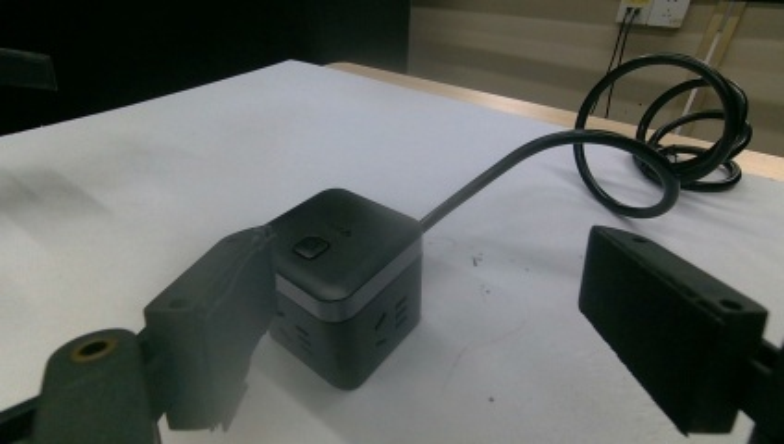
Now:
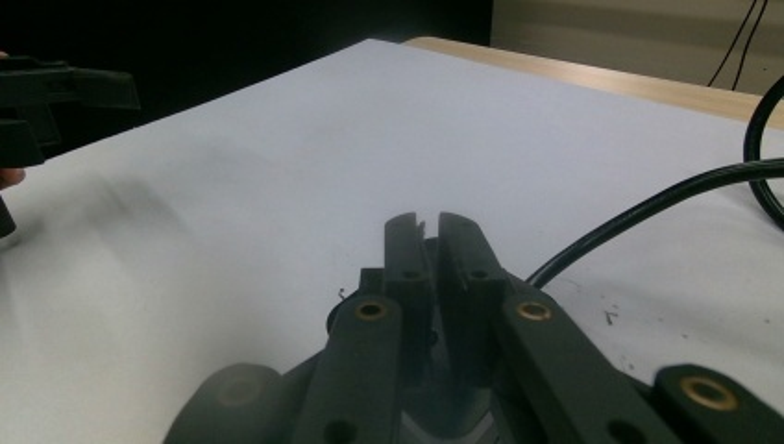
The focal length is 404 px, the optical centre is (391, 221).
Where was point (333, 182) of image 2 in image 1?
[253, 172]
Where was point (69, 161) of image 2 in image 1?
out of view
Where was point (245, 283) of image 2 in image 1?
[166, 252]
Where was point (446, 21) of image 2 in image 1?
[366, 54]
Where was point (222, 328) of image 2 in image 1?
[144, 287]
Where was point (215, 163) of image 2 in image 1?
[134, 157]
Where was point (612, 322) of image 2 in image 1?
[477, 264]
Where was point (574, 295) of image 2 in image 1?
[450, 247]
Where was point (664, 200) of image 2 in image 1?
[504, 164]
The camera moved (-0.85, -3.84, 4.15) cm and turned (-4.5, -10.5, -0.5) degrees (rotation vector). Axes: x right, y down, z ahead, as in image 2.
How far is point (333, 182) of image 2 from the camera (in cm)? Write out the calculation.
Same point in image 1: (253, 172)
Lens distortion: small
With the camera's turn undone = (253, 172) rotated by (4.5, 10.5, 0.5) degrees = (331, 141)
Shift in y = 141 - 182 = -41 px
Pixels from centre = 141 - 221 = -80 px
Depth = (focal length × move down - pixels from centre × move ahead) / shift = (404 × (-3.84) - (-80) × 4.15) / (-41) = (-1551.36 - (-332)) / (-41) = -1219.36 / (-41) = 29.7 cm
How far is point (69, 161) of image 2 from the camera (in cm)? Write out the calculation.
Same point in image 1: out of view, so can't triangulate
Depth ≈ 39.2 cm
